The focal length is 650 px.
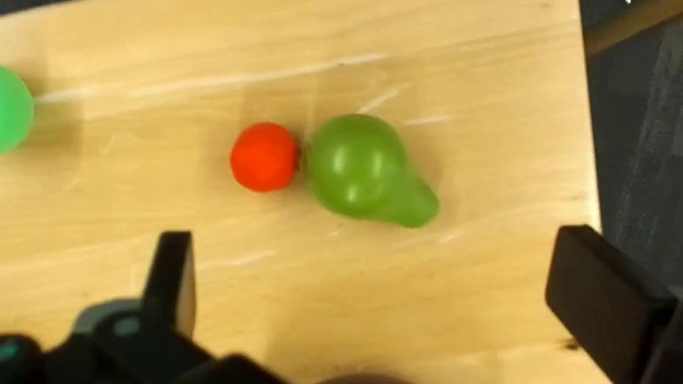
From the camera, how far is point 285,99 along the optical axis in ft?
1.44

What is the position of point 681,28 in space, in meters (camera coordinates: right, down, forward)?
(0.658, -0.315, 1.353)

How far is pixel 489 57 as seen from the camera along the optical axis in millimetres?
439

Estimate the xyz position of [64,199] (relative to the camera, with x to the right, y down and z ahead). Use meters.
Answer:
(-0.197, 0.005, 0.448)

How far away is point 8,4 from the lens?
1237 mm

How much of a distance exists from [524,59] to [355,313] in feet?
0.68

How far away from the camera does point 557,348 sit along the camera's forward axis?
474 mm

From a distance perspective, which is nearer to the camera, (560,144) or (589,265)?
(589,265)

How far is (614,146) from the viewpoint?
138.4 centimetres

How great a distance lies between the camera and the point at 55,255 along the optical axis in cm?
45.4

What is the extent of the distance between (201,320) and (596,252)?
1.197 ft

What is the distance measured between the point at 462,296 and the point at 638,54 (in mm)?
1074

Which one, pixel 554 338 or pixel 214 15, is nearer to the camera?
pixel 214 15

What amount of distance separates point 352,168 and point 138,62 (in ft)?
0.55

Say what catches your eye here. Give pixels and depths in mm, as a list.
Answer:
- pear (361, 170): 391 mm

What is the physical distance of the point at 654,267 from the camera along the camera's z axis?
56.30 inches

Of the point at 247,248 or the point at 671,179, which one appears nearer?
the point at 247,248

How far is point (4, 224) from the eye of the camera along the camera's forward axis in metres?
0.45
